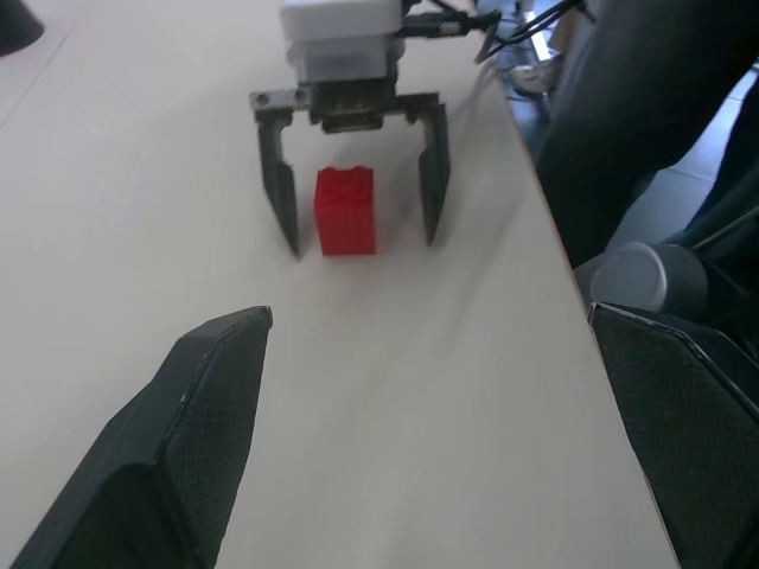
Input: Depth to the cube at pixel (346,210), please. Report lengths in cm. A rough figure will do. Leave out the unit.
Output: 24
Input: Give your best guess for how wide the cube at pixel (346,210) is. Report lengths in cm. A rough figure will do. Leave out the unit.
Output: 3
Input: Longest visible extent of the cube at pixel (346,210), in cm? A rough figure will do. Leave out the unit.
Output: 5
